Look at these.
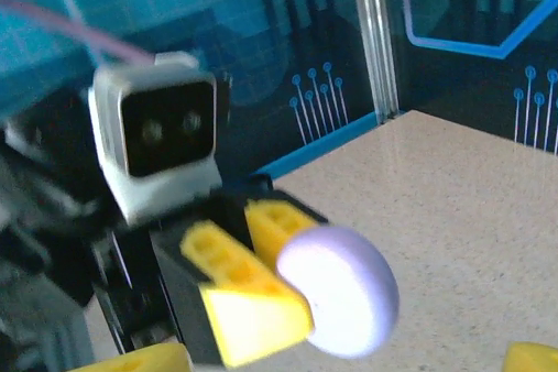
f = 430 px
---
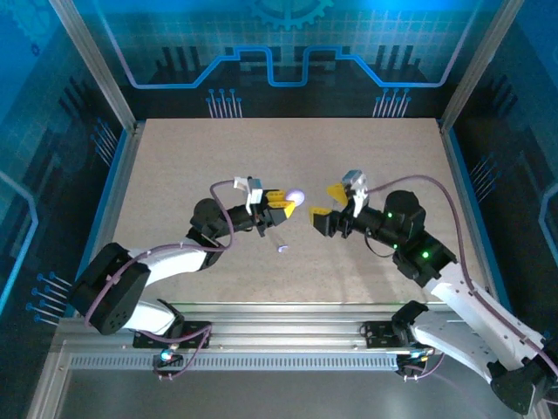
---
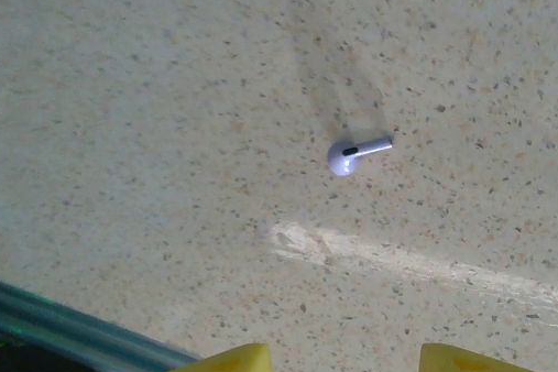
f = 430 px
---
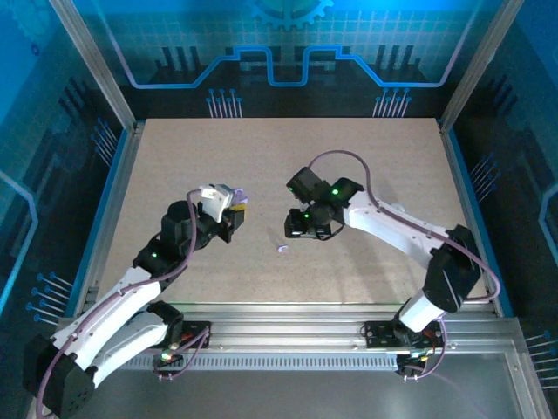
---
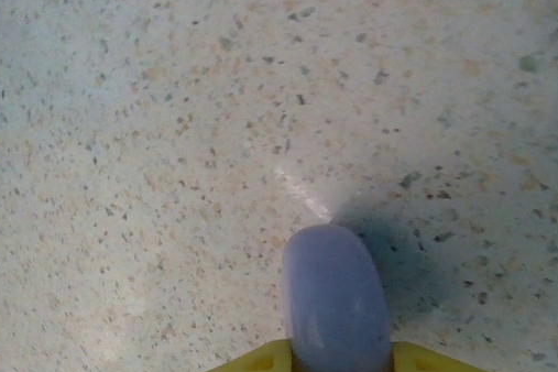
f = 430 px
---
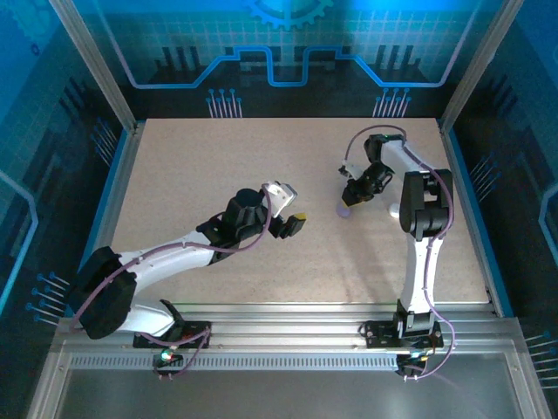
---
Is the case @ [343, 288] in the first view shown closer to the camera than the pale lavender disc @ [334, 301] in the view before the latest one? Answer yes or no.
no
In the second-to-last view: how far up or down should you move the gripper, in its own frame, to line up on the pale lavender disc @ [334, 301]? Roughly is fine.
up 18 mm
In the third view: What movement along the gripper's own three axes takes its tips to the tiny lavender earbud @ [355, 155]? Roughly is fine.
right 6 mm; up 2 mm; forward 127 mm
